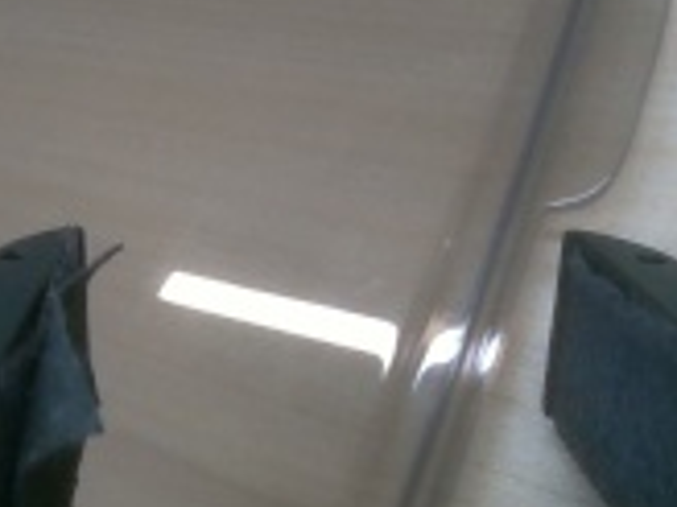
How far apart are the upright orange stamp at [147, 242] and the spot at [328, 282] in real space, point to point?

Not in view.

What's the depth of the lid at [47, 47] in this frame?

19 centimeters.

